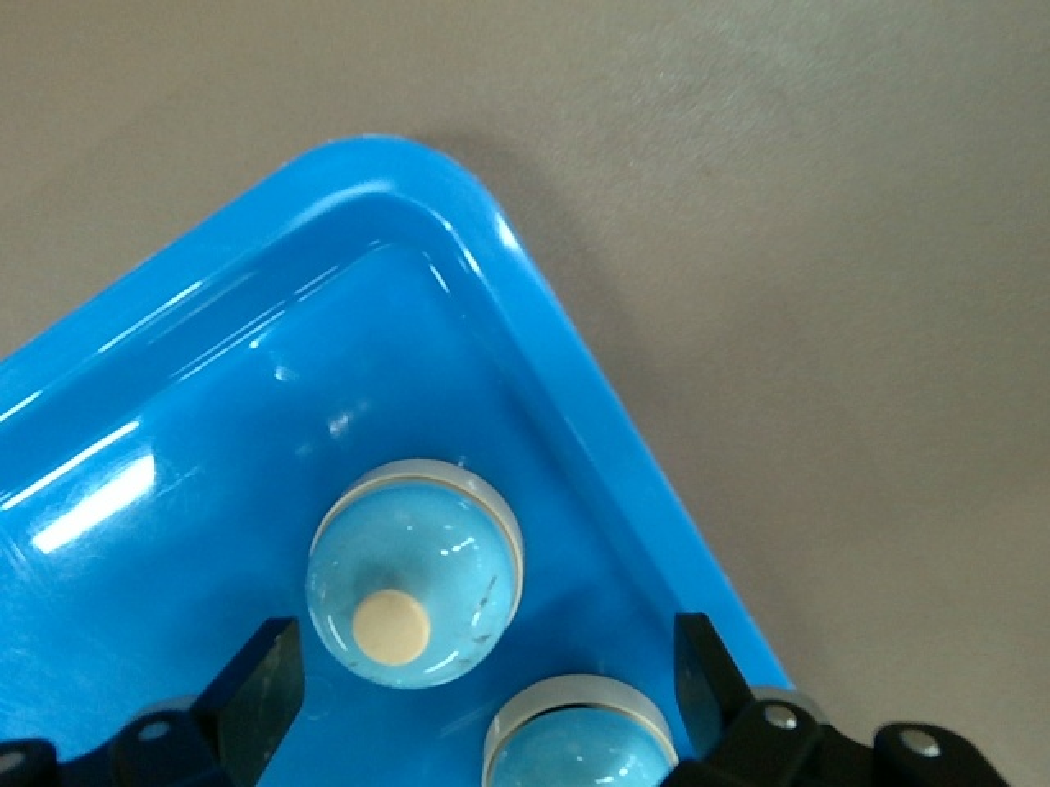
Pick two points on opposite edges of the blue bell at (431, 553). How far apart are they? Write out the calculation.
True size ~ 6.4 cm
Opposite edges: (342, 665), (488, 483)
Apparent size = sqrt((488 - 342)**2 + (665 - 483)**2) = 233 px
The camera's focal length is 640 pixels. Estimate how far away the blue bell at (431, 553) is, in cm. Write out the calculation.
Distance from the camera = focal length * true size / apparent size = 640 * 6.4 / 233 = 17.6 cm
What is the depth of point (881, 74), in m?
0.18
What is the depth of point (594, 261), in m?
0.19
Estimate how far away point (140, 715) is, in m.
0.11
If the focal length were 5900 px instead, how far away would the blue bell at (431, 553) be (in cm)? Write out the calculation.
Distance from the camera = focal length * true size / apparent size = 5900 * 6.4 / 233 = 162.1 cm
